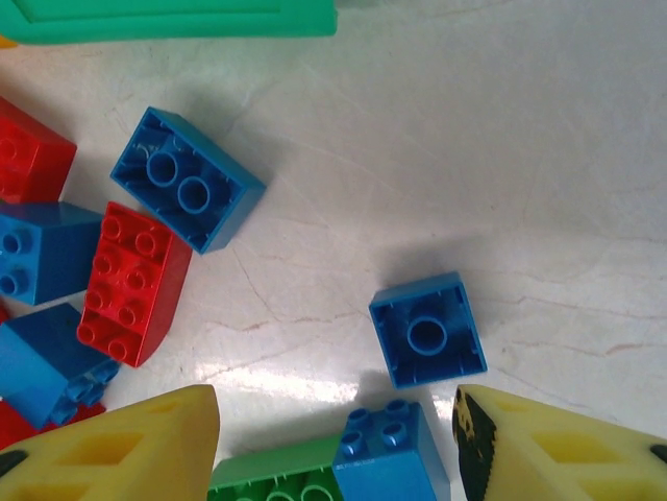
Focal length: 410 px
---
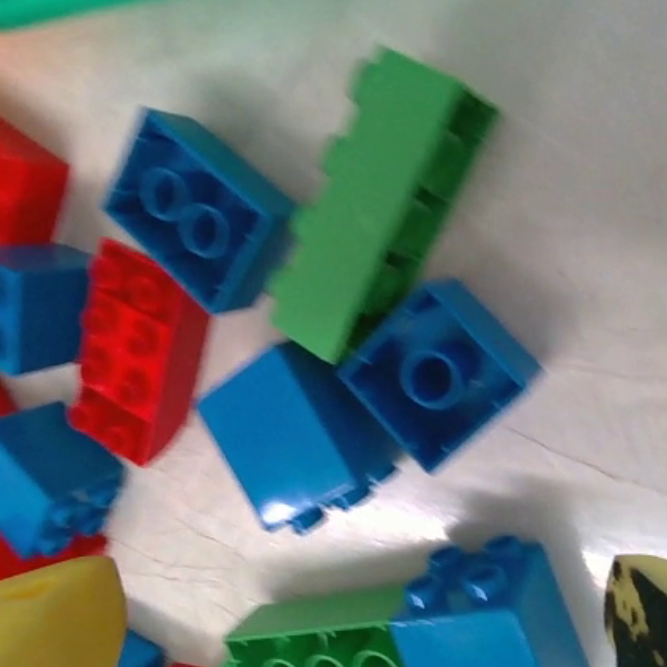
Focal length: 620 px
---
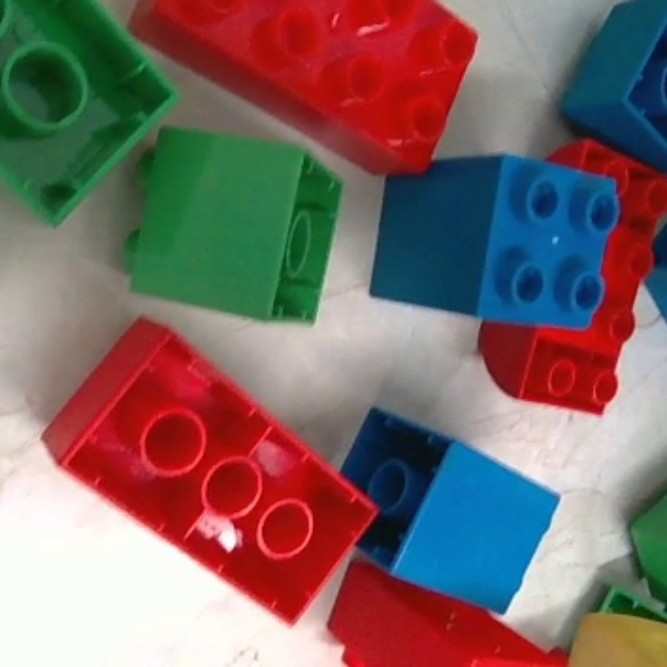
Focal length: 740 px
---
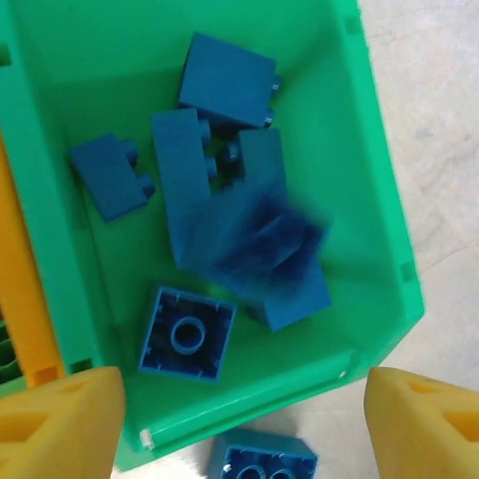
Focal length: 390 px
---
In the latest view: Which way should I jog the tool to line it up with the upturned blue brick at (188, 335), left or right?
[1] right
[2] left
[2] left
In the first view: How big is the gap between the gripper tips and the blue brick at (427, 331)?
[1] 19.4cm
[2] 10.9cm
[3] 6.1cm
[3] 6.1cm
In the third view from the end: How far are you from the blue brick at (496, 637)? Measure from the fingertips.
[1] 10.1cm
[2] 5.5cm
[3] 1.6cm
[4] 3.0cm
[2] 5.5cm
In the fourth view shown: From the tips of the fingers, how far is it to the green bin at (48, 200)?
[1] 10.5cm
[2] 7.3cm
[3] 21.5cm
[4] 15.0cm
[2] 7.3cm
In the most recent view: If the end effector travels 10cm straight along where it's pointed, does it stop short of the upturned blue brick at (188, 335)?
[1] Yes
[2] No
[2] No
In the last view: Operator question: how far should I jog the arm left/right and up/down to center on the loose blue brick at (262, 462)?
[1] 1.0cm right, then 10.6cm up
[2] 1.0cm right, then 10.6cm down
[2] 1.0cm right, then 10.6cm down
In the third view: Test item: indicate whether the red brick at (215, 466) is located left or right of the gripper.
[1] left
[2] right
[1] left
